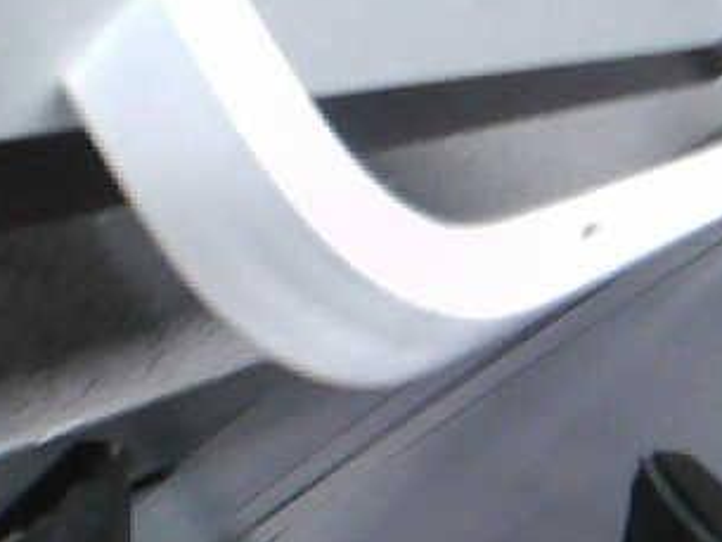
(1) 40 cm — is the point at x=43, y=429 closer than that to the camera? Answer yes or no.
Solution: Yes
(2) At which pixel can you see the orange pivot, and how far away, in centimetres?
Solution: Orange pivot not found
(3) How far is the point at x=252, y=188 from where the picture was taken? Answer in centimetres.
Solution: Around 7.8 cm
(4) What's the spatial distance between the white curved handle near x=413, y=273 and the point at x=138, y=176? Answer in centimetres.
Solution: Around 2.1 cm
